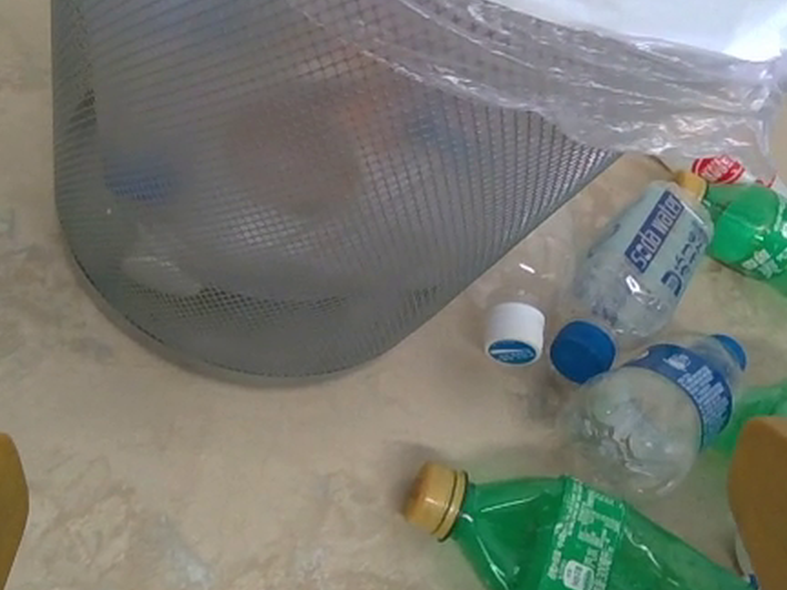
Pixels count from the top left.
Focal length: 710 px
**Considering only the image, should the yellow cap at [438, 488] be slid left or right to align with the gripper?
A) left B) right**
A)

**Quick check: is the hand left or right of the white cap at [514, 328] in the frame?
A) left B) right**
A)

**To get the yellow cap at [438, 488] onto the white cap at [514, 328], is the required image direction down or up?
A) down B) up**
B)

